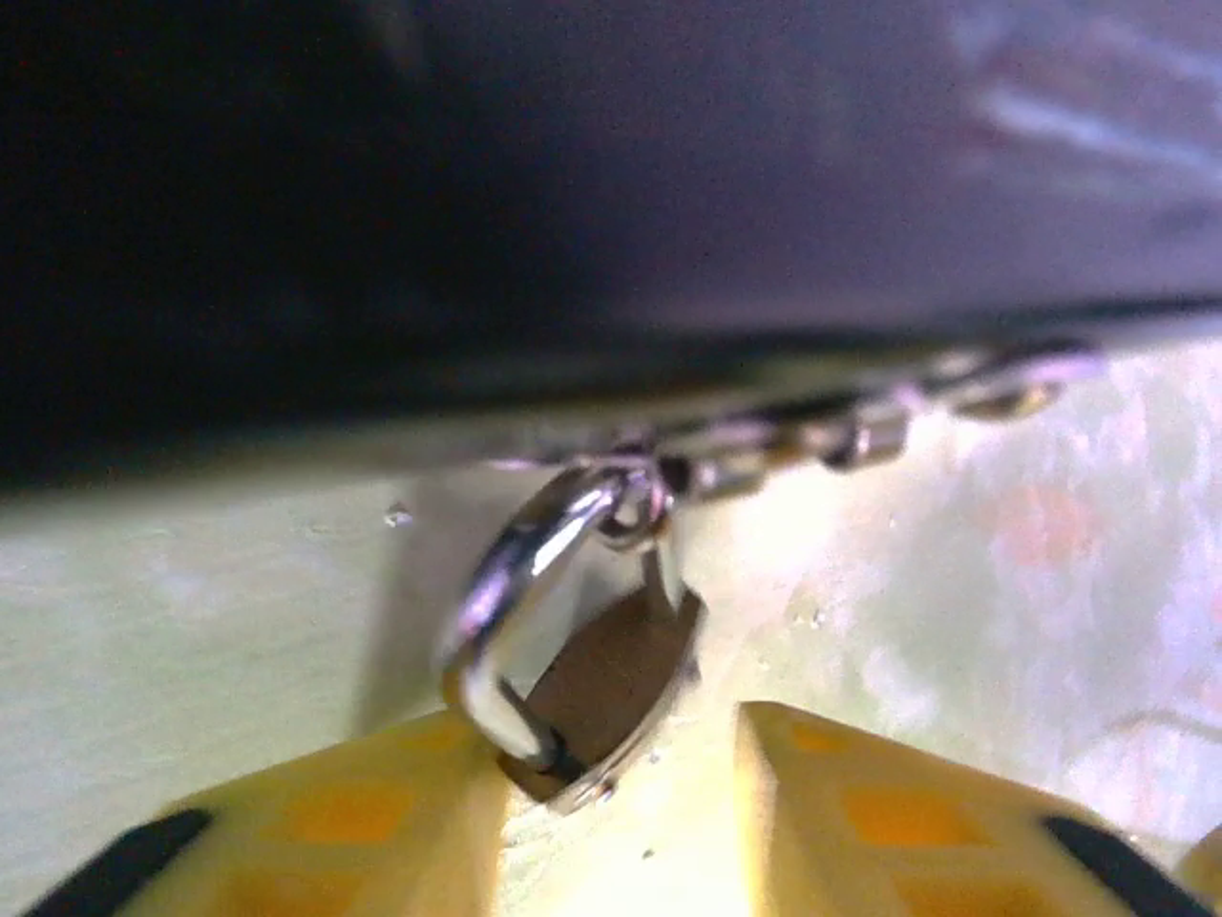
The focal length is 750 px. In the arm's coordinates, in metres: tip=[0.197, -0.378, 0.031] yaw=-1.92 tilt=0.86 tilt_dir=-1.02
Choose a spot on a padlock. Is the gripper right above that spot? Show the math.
Padlock: pixel (566, 736)
Spot straight below the gripper: (576, 680)
Error right in the picture ≈ -0.003 m
Error up in the picture ≈ -0.006 m
Picture right, in the arm's axes = (cos(yaw), sin(yaw)) = (cos(-1.92), sin(-1.92)) = (-0.342, -0.940)
Picture up, in the arm's axes = (-sin(yaw), cos(yaw)) = (0.940, -0.342)
Move = error right × picture right + error up × picture up = -0.003 × (-0.342, -0.940) + (-0.006) × (0.940, -0.342) = (-0.005, 0.005) m
New position = tip + move = (0.197, -0.378) + (-0.005, 0.005) = (0.192, -0.373) m
Length of the move = √((-0.005)² + 0.005²) = 0.007 m
Lined up (within 0.02 m)? 0.007 < 0.02, so yes
